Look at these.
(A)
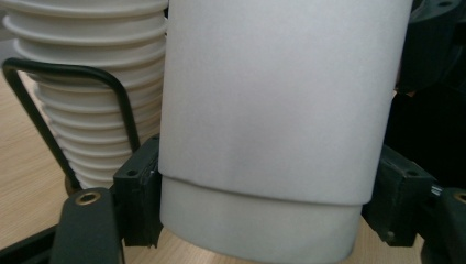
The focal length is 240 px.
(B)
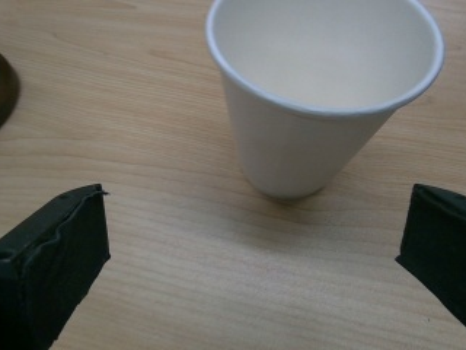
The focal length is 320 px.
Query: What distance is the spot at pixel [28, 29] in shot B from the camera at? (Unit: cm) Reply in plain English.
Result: I'd say 28 centimetres.
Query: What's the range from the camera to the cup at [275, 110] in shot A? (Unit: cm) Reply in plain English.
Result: Looks like 5 centimetres.
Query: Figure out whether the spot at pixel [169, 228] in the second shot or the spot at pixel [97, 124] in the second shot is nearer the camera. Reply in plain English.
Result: The nearer one is the spot at pixel [169, 228] in the second shot.
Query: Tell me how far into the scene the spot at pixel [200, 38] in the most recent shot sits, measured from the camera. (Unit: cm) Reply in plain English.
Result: 27 centimetres, roughly.
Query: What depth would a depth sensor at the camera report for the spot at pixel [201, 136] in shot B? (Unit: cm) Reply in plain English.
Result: 22 centimetres from the camera.
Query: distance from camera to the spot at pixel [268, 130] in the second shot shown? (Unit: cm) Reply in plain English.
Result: That's 13 centimetres.
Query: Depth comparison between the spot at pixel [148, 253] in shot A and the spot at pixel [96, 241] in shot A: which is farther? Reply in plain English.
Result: The spot at pixel [148, 253] in shot A sits farther back.
